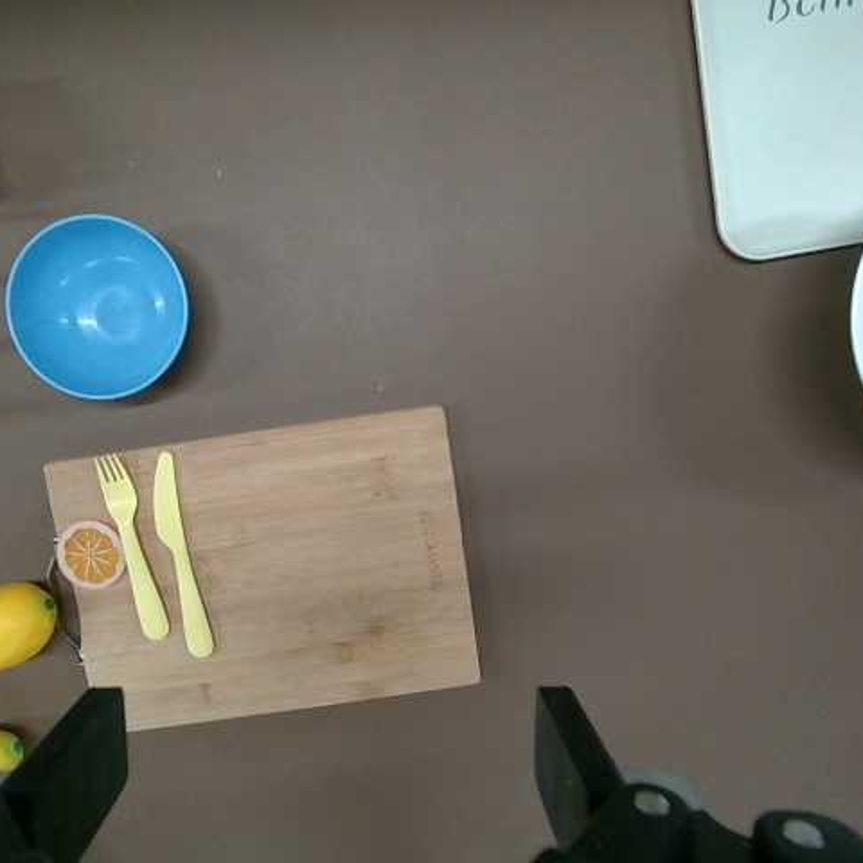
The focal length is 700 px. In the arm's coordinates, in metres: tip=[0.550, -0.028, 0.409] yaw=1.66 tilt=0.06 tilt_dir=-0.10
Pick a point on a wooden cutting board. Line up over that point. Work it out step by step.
Wooden cutting board: pixel (324, 531)
Going straight down, the gripper lands at: (368, 444)
Error right in the image ≈ -0.037 m
Error up in the image ≈ -0.071 m
Image right, in the arm's axes = (cos(yaw), sin(yaw)) = (cos(1.66), sin(1.66)) = (-0.089, 0.996)
Image up, in the arm's axes = (-sin(yaw), cos(yaw)) = (-0.996, -0.089)
Move = error right · image right + error up · image up = -0.037 · (-0.089, 0.996) + (-0.071) · (-0.996, -0.089) = (0.074, -0.031) m
Target = tip + move = (0.550, -0.028) + (0.074, -0.031) = (0.624, -0.059) m
Length of the move = √(0.074² + (-0.031)²) = 0.080 m
Lined up before the move (within 0.02 m)? 0.080 ≥ 0.02, so no
